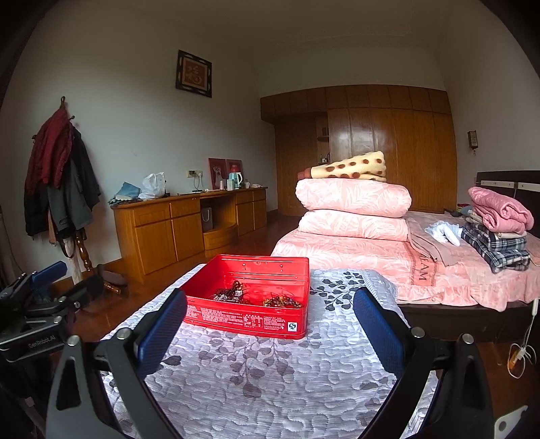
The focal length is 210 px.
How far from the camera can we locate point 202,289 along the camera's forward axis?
17.87 inches

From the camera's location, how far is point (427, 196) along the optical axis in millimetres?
2680

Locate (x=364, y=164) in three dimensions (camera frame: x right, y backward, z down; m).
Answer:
(0.522, -1.022, -0.360)

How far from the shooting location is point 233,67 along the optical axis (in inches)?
111.33

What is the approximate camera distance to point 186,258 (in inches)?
75.58

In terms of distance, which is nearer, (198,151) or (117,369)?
(117,369)

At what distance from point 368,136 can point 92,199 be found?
381.0 cm

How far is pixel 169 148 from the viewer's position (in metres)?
2.097

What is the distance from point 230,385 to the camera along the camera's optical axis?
226 mm

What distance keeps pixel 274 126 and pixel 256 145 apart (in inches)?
37.18

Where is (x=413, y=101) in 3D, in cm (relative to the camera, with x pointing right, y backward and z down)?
(244.1, -236.5, -218.9)

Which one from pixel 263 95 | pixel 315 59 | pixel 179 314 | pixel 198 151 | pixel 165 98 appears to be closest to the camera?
pixel 179 314

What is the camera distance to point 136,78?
146.0cm

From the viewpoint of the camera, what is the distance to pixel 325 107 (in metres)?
3.166

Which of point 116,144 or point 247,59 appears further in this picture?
point 247,59

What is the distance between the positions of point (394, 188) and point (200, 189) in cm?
230.7

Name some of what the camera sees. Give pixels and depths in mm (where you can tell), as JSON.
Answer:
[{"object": "open red tin", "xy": [249, 321], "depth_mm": 328}, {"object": "amber bead bracelet", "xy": [282, 300]}]

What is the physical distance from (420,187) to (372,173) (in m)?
2.578
